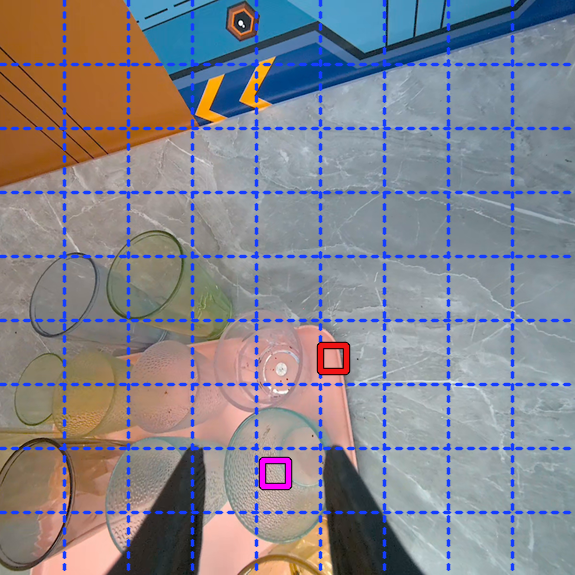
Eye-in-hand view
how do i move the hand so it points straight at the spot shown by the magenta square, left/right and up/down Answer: right by 0.1 in, down by 5.3 in
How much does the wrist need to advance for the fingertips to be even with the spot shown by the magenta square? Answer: 3.5 in
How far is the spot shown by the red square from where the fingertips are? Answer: 10.5 in
